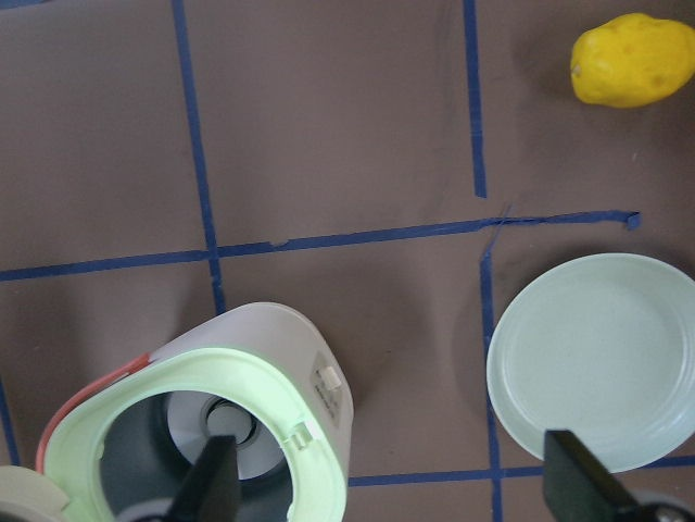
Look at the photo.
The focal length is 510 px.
Relative to the gripper, how far over to the left or right is the small white button located at 325,378, in centimeters? No need to be exact. Reply in plain English.
About 3 cm left.
How far must the arm move sideways so the gripper is aligned with the cooker located at 250,358, in centimeters? No need to be exact. Reply in plain English.
Just about 7 cm left.
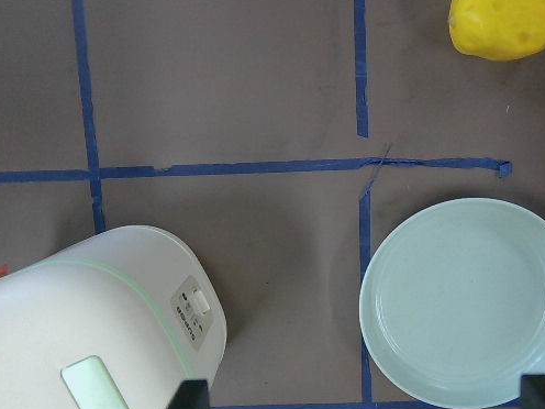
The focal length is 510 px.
Relative to the gripper, how far over to the left or right is the small switch located at 199,301, in centimeters? No need to be exact. Reply in plain English.
About 11 cm left.
